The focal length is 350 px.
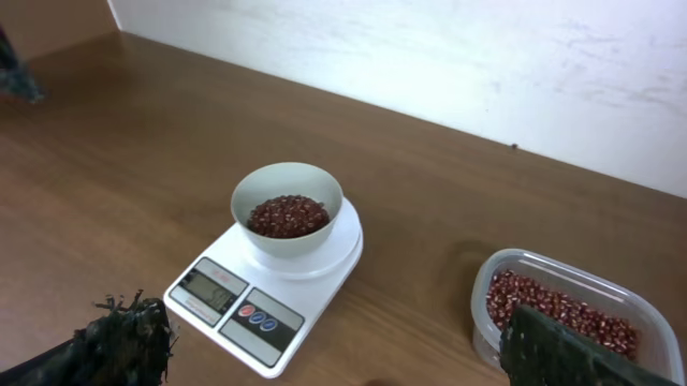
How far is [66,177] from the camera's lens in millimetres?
513

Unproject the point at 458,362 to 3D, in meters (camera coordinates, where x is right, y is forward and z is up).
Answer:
(0.118, 0.344, -0.170)

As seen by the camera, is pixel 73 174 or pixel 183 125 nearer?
pixel 73 174

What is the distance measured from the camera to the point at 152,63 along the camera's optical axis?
0.80 m

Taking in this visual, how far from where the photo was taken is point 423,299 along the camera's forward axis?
15.49 inches

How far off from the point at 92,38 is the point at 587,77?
1091 mm

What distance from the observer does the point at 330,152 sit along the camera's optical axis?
58.4 centimetres

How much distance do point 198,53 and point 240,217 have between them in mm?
658

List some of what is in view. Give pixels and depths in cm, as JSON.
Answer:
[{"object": "tub", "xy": [633, 306], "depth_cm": 32.0}, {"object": "beans", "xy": [288, 214], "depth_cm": 40.7}, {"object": "scale", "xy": [242, 311], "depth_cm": 35.4}]

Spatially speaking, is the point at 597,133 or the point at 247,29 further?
the point at 247,29

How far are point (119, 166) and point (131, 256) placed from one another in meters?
0.19

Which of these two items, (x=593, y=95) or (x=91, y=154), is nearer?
(x=593, y=95)

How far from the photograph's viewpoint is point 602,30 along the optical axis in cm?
47.2

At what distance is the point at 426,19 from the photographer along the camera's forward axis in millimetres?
569

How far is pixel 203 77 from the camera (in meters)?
0.76

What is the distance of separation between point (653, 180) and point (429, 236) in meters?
0.40

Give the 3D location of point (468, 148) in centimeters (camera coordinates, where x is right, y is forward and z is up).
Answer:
(22.6, 61.4, 7.7)

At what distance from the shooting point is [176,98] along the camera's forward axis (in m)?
0.69
